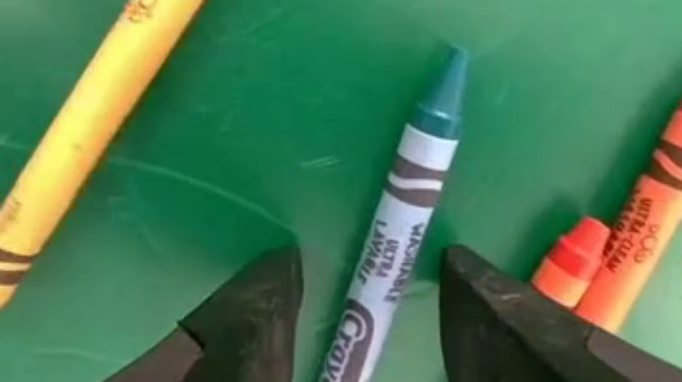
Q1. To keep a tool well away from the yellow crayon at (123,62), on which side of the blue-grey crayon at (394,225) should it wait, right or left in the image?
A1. right

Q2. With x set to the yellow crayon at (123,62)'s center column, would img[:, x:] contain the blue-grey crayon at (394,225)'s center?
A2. yes

